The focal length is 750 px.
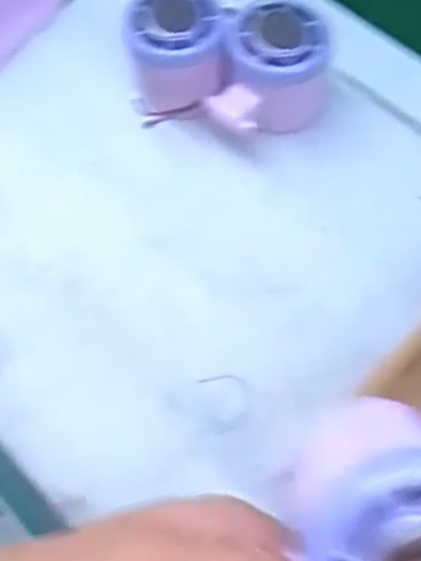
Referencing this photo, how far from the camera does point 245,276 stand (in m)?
0.387

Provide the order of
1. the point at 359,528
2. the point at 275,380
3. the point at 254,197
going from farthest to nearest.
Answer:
the point at 254,197 > the point at 275,380 > the point at 359,528

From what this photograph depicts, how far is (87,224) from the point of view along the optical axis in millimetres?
403

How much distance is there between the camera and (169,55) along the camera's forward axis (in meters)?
0.382

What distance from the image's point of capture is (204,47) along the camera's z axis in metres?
0.380

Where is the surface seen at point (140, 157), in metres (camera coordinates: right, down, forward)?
(-0.039, -0.068, 0.414)

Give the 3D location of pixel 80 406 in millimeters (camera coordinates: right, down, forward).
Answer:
(-61, 59, 366)

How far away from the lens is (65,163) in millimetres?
422

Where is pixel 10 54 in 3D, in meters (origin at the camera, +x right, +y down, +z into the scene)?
(-0.121, -0.137, 0.451)

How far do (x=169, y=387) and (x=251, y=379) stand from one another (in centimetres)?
3.9

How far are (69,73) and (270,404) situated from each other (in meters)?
0.228

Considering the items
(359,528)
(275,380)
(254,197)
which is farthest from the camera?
(254,197)

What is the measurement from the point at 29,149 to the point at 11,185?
0.025 m

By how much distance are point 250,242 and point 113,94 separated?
4.82 inches

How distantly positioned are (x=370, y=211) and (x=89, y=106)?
6.76 inches

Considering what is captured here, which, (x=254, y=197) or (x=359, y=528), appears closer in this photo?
(x=359, y=528)

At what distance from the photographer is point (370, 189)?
40.5cm

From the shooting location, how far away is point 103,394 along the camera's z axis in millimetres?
366

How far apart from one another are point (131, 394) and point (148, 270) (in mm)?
65

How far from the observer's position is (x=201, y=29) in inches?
15.29

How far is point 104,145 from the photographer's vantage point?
16.57 inches

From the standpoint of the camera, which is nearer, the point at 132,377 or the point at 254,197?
the point at 132,377
